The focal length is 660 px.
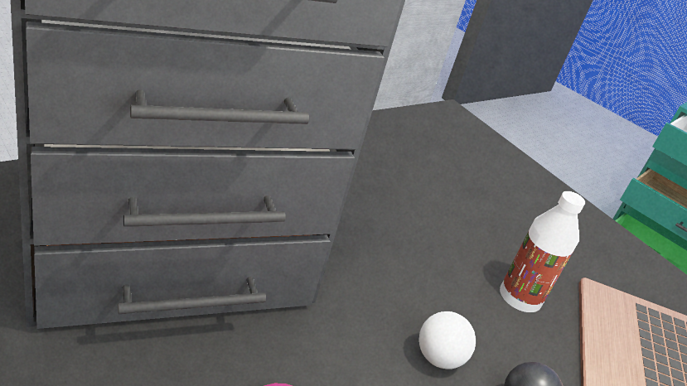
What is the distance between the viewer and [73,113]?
55.7 centimetres

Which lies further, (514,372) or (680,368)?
(680,368)

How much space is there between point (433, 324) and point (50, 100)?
18.50 inches

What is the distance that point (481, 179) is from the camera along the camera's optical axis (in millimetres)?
1176

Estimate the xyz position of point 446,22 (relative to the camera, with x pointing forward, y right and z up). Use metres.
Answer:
(2.698, 0.422, 0.699)

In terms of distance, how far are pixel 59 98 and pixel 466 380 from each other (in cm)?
54.1

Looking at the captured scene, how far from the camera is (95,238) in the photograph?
0.64 meters

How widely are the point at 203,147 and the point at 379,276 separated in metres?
0.29

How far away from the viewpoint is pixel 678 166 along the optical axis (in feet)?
7.11

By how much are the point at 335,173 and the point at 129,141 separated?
0.21 metres

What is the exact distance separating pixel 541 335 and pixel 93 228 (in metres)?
0.58

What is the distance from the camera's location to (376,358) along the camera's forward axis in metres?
0.78

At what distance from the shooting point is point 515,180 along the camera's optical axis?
47.38 inches

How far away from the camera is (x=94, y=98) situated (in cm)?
55.5

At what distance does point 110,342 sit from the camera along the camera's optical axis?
27.91 inches

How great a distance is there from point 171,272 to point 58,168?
0.572ft

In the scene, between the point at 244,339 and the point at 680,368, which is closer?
the point at 244,339

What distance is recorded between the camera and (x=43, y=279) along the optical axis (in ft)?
2.15

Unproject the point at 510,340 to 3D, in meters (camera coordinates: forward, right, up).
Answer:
(0.856, 0.217, -0.193)

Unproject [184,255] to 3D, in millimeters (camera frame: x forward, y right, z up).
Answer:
(694, -167, -66)
